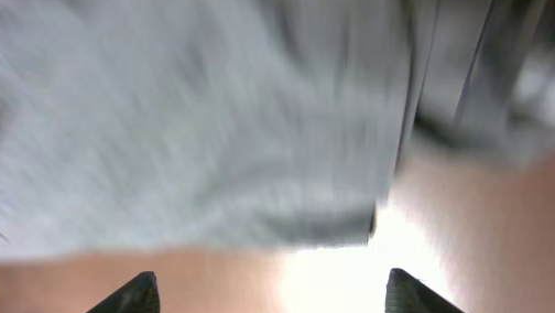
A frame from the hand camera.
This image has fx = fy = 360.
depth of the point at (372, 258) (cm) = 21.8
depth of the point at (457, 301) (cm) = 20.1
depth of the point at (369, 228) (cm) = 21.6
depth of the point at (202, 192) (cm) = 26.3
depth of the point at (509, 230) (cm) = 18.3
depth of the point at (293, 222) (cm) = 23.8
